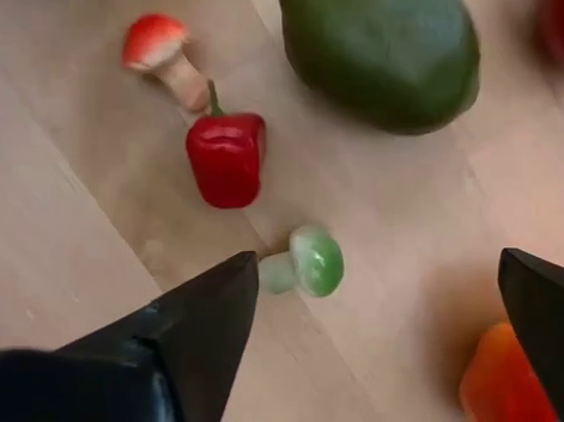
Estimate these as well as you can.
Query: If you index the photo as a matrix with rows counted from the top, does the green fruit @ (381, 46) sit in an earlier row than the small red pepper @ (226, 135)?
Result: yes
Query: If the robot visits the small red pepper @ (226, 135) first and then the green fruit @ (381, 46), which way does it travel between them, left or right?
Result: right
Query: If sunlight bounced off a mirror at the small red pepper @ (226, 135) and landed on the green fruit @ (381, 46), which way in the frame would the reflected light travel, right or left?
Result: right
